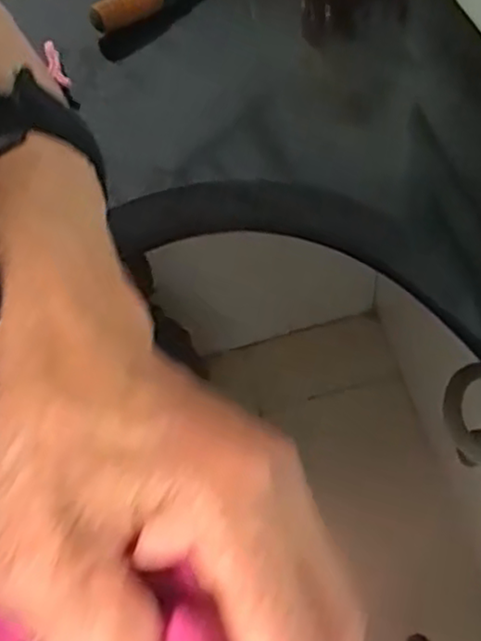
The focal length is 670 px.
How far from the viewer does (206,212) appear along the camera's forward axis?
0.477m

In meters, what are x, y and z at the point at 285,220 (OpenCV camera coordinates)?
(0.032, -0.070, 0.463)

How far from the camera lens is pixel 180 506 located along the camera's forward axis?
0.561 feet

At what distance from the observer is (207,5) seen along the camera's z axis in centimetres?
62.4

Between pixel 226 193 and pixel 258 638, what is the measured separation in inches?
13.48

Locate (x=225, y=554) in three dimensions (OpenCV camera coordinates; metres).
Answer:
(-0.002, 0.051, 0.166)

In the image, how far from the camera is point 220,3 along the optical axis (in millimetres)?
625

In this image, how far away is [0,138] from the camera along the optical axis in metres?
0.243

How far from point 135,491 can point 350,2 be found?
57.9cm

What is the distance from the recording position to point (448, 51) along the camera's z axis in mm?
545

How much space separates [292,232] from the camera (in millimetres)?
467

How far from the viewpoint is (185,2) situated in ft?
1.994

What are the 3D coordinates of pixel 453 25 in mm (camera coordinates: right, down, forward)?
(192, -266, 557)

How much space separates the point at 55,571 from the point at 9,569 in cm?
1.1

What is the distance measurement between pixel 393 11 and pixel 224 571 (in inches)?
22.75

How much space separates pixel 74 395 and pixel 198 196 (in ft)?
1.010

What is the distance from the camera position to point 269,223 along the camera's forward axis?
0.468 m
